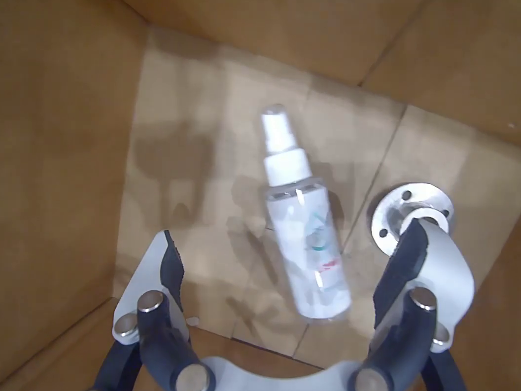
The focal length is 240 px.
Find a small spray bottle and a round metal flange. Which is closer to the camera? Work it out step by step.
Small spray bottle: at (303, 238), depth ≈ 14.3 cm
Round metal flange: at (387, 217), depth ≈ 16.4 cm
Compare the depths: 14.3 < 16.4
Closer: small spray bottle
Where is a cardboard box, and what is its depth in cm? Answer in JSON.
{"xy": [54, 143], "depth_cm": 12.0}
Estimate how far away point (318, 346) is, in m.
0.21
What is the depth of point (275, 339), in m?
0.21
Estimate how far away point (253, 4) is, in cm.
9.6
